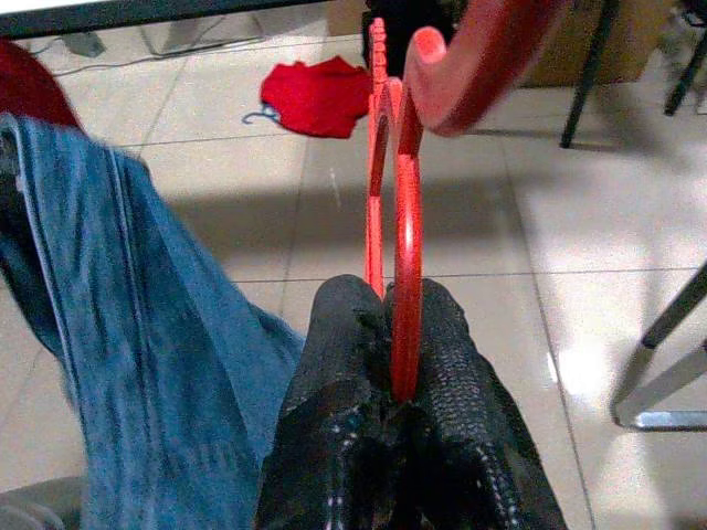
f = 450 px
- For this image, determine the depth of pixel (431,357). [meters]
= 0.066
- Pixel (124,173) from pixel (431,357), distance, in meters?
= 0.178
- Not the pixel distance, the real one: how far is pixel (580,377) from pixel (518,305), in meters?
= 0.173
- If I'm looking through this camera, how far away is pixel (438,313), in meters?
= 0.075
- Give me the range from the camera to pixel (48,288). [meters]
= 0.187
